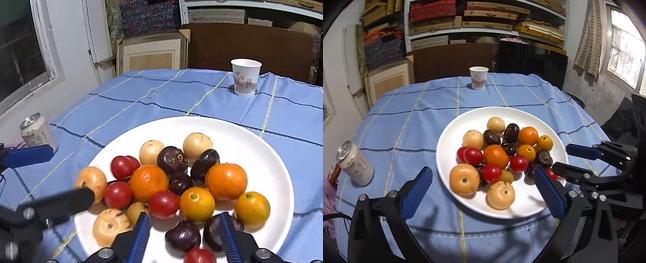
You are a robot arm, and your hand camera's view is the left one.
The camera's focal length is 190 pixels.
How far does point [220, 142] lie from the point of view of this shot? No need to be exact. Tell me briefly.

Looks like 28 cm.

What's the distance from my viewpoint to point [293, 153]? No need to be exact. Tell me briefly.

Estimated at 25 cm.

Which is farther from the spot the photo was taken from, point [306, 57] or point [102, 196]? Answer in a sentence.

Point [306, 57] is more distant.

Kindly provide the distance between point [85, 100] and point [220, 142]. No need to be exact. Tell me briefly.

Looks like 44 cm.

